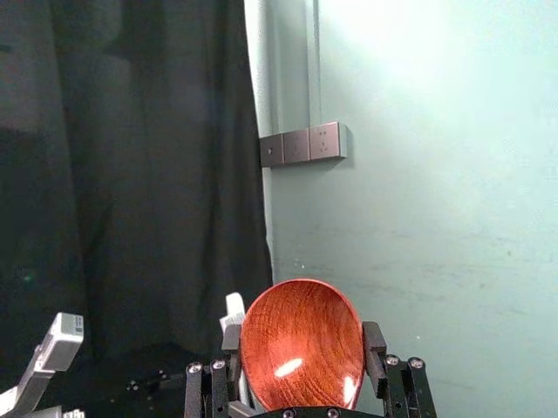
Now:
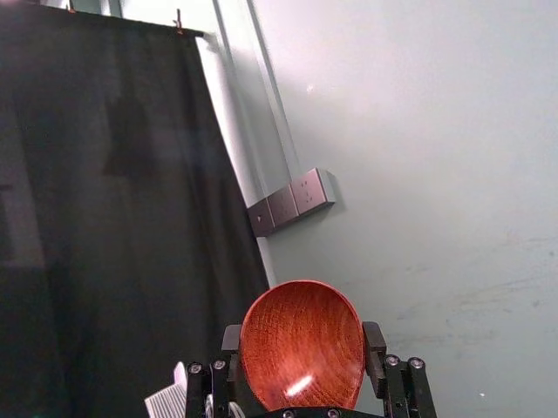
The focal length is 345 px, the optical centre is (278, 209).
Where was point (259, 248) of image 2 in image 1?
[262, 178]
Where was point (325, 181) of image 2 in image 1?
[342, 136]
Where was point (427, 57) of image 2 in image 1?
[476, 49]
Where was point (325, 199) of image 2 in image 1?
[339, 153]
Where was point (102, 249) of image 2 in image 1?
[121, 150]
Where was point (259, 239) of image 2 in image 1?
[264, 169]
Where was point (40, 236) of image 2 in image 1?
[65, 127]
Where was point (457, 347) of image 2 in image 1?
[411, 300]
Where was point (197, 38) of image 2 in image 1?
out of view
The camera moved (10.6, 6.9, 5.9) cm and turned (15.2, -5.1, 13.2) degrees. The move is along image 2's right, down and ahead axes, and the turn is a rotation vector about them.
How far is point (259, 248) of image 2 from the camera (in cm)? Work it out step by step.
Match in image 1: (262, 178)
Lens distortion: small
Corrected for the turn = (262, 178) rotated by (-15.2, 5.1, -13.2) degrees = (297, 270)
Shift in x = 297 - 259 = 38 px
Pixels from centre = 297 - 278 = 19 px
Depth = (focal length * move right - pixels from centre * move ahead) / shift = (345 * 10.6 - 19 * 5.9) / 38 = (3657 - 112.1) / 38 = 3544.9 / 38 = 93.3 cm
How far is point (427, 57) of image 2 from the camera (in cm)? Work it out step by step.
Match in image 1: (476, 49)
Lens distortion: small
Corrected for the turn = (476, 49) rotated by (-15.2, 5.1, -13.2) degrees = (466, 104)
Shift in y = 104 - 57 = 47 px
Pixels from centre = 104 - 209 = -105 px
Depth = (focal length * move down - pixels from centre * move ahead) / shift = (345 * 6.9 - (-105) * 5.9) / 47 = (2380.5 - (-619.5)) / 47 = 3000 / 47 = 63.8 cm
